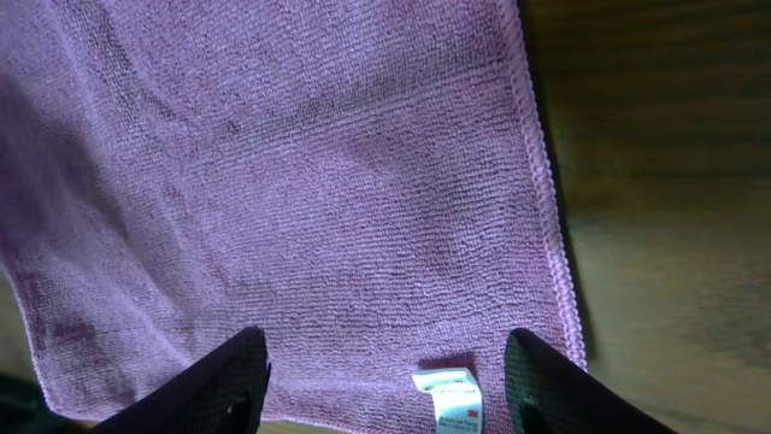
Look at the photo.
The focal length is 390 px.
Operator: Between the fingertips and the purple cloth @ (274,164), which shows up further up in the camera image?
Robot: The purple cloth @ (274,164) is further up in the camera image.
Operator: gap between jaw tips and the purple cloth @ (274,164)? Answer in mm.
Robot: Distance is 86 mm.
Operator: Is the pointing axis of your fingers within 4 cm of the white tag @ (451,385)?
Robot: No
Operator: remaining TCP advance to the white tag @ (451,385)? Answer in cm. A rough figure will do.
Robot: Close to 4 cm.
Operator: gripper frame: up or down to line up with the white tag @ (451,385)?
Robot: Go down.
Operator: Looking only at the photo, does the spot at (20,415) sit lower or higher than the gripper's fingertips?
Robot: The spot at (20,415) is lower in the photo.
